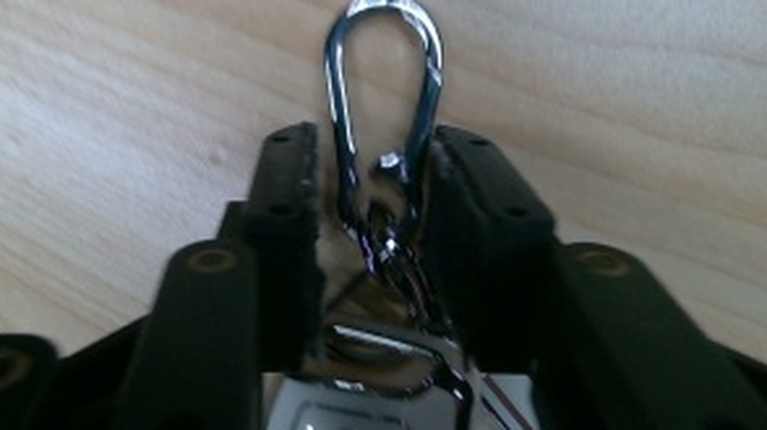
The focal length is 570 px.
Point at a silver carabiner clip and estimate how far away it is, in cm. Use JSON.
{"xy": [400, 165], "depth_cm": 9.6}
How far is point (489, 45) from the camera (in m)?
0.11
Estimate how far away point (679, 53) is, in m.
0.10
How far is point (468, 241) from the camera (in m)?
0.08
